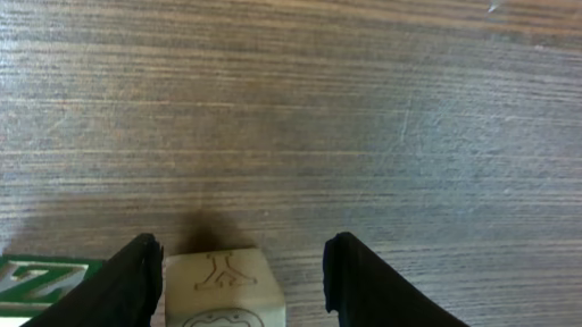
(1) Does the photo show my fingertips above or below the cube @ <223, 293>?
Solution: The fingertips appear above the cube @ <223, 293> in the photo.
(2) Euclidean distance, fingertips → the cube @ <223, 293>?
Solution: From the end effector fingertips to the cube @ <223, 293> it is 0.5in.
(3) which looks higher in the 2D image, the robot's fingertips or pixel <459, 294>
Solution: The robot's fingertips are higher in the 2D image.
